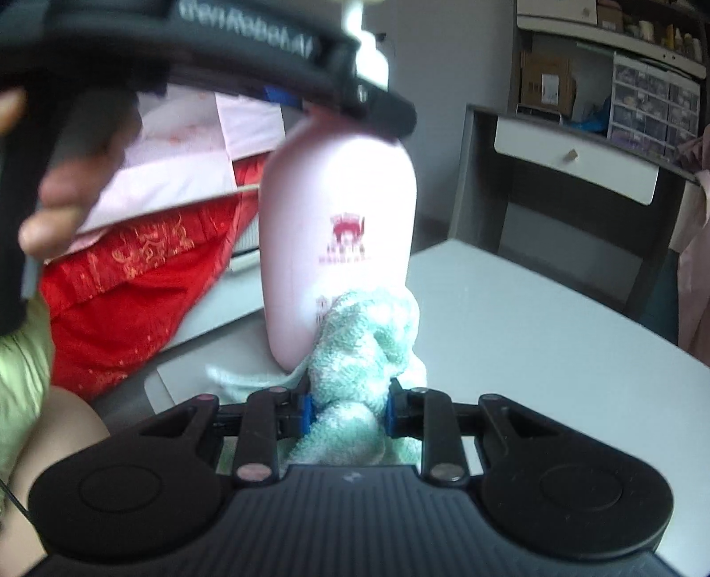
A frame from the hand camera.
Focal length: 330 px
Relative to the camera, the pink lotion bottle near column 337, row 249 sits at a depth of 5.7 inches.
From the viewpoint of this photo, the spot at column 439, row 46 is 60.8 inches away.
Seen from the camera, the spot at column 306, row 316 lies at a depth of 6.4 inches.
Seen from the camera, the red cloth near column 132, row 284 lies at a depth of 22.3 inches.
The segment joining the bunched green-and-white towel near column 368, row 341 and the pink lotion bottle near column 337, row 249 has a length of 1.8 inches.
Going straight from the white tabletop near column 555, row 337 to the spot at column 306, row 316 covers 9.9 inches.
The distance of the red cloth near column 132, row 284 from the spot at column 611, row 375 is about 29.9 inches.
